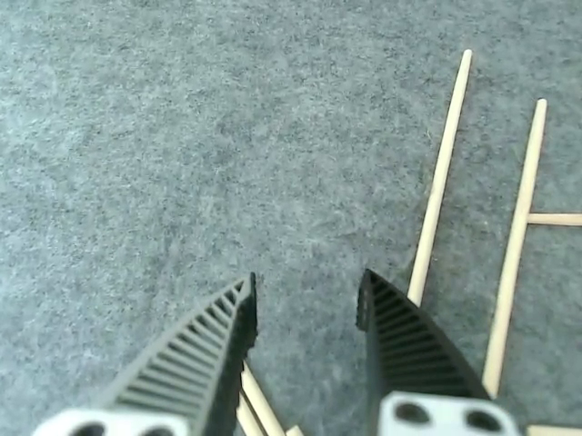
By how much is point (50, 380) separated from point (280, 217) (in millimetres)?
118

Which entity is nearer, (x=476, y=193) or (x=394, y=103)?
(x=476, y=193)

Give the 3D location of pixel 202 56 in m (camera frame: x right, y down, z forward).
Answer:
(-0.049, -0.092, 0.233)

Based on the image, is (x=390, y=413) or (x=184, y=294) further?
(x=184, y=294)

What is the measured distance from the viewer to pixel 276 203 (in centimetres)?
19.8

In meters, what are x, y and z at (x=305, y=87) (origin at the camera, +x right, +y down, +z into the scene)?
(0.009, -0.072, 0.225)

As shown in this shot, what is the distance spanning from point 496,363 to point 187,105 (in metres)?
0.19

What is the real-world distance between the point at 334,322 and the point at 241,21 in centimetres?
18.2

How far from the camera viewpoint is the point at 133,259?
187mm

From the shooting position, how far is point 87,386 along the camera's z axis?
166 mm

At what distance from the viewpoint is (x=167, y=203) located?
0.20m

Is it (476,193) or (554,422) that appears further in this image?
(476,193)

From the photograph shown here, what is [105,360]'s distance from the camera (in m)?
0.17

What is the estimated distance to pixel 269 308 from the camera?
0.586ft

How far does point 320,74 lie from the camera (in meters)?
0.23

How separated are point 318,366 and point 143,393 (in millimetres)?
101

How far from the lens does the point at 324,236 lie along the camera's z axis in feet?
0.63
